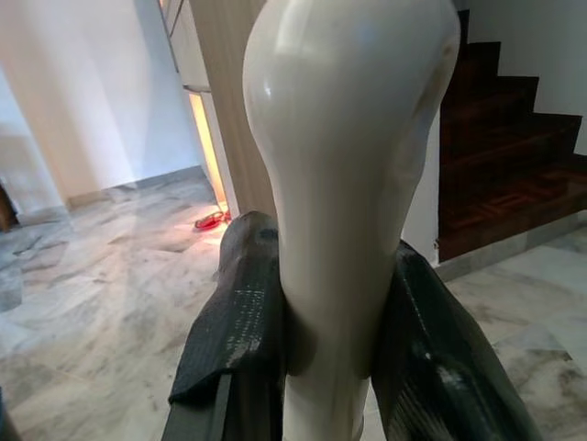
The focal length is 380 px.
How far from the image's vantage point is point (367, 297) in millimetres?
65

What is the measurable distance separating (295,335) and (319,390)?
18 millimetres

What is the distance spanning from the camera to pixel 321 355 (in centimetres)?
7.1

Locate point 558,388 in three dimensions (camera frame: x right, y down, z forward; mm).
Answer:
(644, 413, 914)

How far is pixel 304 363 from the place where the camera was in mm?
72

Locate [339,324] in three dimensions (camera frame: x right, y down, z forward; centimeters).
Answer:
(0.8, 1.9, 6.7)

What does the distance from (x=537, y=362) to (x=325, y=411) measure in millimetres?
1138

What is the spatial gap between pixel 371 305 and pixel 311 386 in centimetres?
2.4

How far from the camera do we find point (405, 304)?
0.215ft

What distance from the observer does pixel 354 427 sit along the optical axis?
0.096 m

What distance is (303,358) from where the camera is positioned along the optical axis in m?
0.071

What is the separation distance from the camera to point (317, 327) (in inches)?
2.64

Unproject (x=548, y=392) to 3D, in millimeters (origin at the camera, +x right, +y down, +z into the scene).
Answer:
(615, 421, 907)

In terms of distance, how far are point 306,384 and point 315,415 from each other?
1.3 cm

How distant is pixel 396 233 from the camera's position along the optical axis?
6.4 centimetres

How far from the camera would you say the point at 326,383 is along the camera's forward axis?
0.076 metres

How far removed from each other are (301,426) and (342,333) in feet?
0.115

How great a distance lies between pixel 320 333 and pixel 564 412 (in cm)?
110.2
